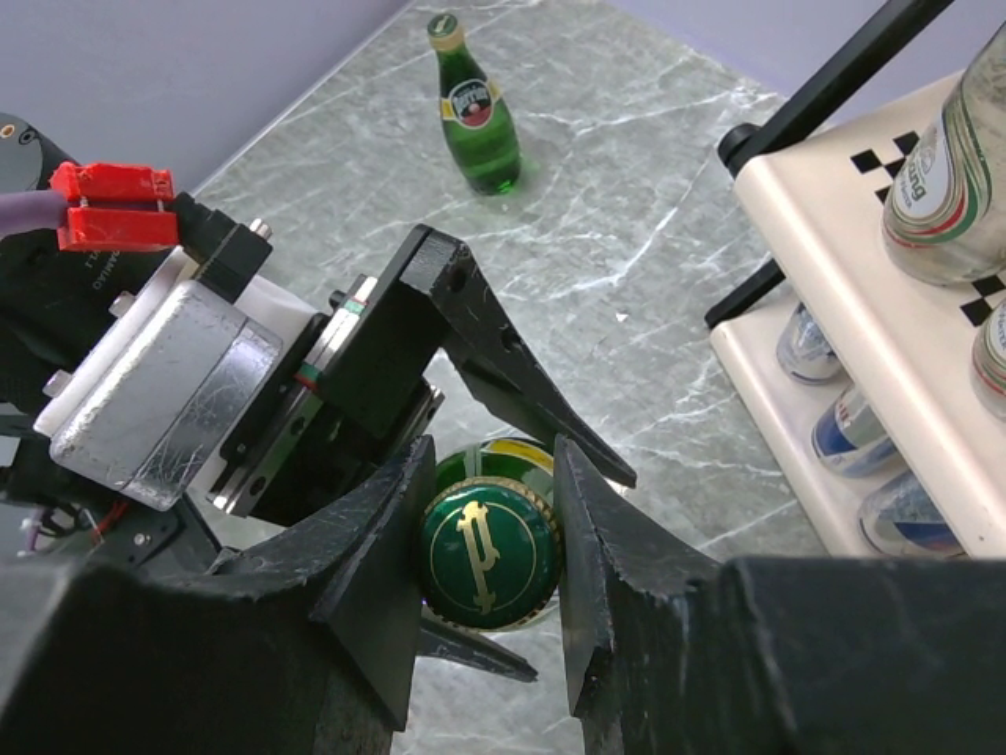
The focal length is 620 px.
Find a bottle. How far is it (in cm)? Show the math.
Position in the image: (480, 132)
Edge pixels: (441, 111), (499, 96)
Span in pixels = √((499 - 441)² + (111 - 96)²) = 60 px
Actual span ≈ 5.4 cm
Distance = focal length · actual span / span in pixels = 620 · 5.4 / 60 = 55.8 cm
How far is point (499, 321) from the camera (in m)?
0.21
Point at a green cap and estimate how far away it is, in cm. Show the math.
Position in the image: (491, 543)
Edge pixels: (491, 477), (491, 628)
Span in pixels = 628 - 477 = 151 px
Actual span ≈ 2.7 cm
Distance = focal length · actual span / span in pixels = 620 · 2.7 / 151 = 11.1 cm
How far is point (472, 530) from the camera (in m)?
0.11
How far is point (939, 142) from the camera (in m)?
0.24
